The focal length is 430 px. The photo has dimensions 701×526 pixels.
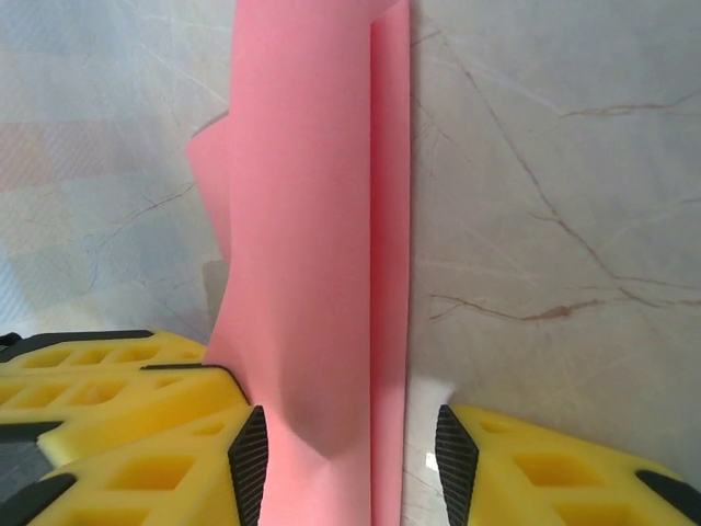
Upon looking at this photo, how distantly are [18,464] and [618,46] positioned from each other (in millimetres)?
121

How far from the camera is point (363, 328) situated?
91 millimetres

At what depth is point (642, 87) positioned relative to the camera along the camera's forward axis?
0.055 m

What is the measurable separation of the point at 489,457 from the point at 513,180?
0.143 ft

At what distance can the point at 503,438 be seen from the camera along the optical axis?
0.237ft

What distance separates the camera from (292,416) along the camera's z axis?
0.340 ft

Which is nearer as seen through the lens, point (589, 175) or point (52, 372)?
point (589, 175)

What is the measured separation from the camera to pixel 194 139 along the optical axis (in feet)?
0.387

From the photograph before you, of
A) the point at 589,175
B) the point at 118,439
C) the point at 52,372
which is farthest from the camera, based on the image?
the point at 52,372

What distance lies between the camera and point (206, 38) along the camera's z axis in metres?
0.103

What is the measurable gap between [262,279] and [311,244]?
0.017 metres

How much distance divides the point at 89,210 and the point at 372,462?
0.506 feet

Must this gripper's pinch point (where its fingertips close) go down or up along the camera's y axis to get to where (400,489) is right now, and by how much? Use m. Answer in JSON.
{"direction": "down", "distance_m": 0.021}

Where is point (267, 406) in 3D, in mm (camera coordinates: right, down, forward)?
(-19, 35, 106)

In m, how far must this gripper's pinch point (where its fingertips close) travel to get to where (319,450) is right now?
0.017

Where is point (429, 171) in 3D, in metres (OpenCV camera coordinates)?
(0.015, -0.017, 0.077)

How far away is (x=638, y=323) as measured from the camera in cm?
6.4

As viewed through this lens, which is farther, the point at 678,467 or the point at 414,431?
the point at 414,431

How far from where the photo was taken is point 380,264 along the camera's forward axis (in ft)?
0.287

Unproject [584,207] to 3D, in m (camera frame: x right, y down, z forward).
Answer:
(0.035, -0.008, 0.063)

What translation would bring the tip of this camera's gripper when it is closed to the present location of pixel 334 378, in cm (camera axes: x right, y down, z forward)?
(-0.4, -1.0, 0.3)

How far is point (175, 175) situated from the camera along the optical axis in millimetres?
130

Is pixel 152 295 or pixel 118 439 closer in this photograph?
pixel 118 439

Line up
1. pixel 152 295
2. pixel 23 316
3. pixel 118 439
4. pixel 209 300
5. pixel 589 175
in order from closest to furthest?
pixel 589 175 → pixel 118 439 → pixel 209 300 → pixel 152 295 → pixel 23 316

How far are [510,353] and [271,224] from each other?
55 millimetres

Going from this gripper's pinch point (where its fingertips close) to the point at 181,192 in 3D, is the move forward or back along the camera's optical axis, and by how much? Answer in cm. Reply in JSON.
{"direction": "forward", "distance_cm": 3.8}
